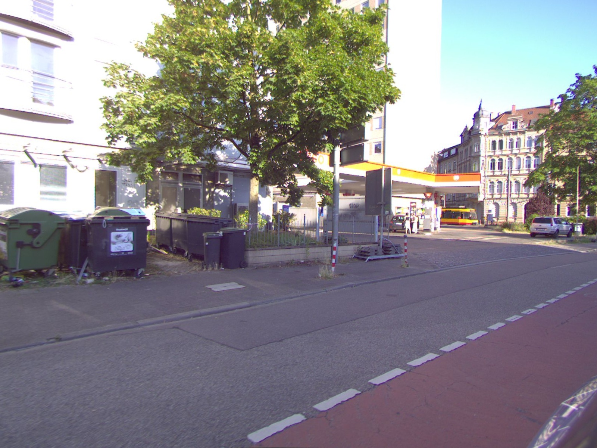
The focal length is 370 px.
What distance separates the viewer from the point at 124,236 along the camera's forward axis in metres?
7.79

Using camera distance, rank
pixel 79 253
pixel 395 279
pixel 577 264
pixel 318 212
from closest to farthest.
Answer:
pixel 79 253 → pixel 395 279 → pixel 577 264 → pixel 318 212

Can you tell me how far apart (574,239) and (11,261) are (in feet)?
96.8

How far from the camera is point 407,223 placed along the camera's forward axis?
29.8m

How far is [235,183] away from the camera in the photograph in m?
17.6

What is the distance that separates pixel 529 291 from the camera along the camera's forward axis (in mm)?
8161

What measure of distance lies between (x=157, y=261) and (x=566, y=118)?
133 feet

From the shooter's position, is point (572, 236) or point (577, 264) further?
point (572, 236)

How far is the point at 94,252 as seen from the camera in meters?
7.44

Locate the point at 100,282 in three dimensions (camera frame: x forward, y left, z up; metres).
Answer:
(7.46, 4.10, -1.16)

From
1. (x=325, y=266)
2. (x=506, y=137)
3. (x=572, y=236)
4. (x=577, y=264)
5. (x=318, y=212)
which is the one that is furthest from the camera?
(x=506, y=137)

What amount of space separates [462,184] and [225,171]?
2020 centimetres

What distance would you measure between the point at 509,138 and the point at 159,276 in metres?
77.8

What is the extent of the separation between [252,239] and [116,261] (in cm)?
401

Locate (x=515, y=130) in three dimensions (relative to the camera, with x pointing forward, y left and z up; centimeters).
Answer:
(7071, -3998, 1669)

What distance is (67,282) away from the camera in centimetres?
732

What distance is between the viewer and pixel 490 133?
73.3 metres

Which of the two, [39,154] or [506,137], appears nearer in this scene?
[39,154]

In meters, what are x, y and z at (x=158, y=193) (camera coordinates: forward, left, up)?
(14.85, 5.74, 1.19)

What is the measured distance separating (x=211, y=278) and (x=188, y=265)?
188 centimetres

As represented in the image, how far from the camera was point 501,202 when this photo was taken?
2838 inches

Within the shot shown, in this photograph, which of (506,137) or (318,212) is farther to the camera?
(506,137)

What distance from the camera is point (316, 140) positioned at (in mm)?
10473
